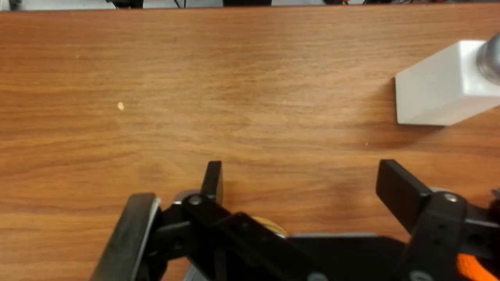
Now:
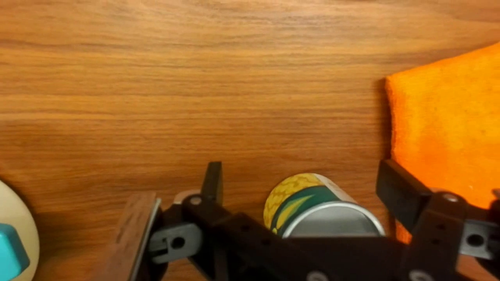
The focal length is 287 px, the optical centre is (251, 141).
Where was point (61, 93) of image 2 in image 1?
[83, 261]
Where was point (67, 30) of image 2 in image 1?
[100, 195]
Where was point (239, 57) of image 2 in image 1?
[270, 212]
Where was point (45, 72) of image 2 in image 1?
[71, 239]
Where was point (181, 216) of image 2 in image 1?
on the gripper
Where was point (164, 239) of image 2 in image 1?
on the gripper
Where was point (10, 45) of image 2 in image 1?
[43, 213]
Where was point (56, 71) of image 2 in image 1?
[83, 237]
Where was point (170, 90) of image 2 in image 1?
hidden
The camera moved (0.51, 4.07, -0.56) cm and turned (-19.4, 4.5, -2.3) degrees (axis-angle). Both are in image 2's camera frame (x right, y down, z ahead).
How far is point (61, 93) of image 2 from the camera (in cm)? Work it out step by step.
In image 1: (83, 261)
Lens distortion: small
Corrected for the turn = (83, 261) rotated by (19.4, -4.5, 2.3) degrees = (63, 154)
Shift in y = 154 − 93 = 61 px
Pixels from centre = 154 − 141 = 13 px
Depth = (focal length × move down − pixels from centre × move ahead) / shift = (287 × 4.07 − 13 × (-0.56)) / 61 = (1168.09 − (-7.28)) / 61 = 1175.37 / 61 = 19.3 cm
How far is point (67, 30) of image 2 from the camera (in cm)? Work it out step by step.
In image 1: (100, 195)
Lens distortion: small
Corrected for the turn = (100, 195) rotated by (19.4, -4.5, 2.3) degrees = (70, 90)
Shift in y = 90 − 30 = 60 px
Pixels from centre = 90 − 141 = -51 px
Depth = (focal length × move down − pixels from centre × move ahead) / shift = (287 × 4.07 − (-51) × (-0.56)) / 60 = (1168.09 − 28.56) / 60 = 1139.53 / 60 = 19.0 cm
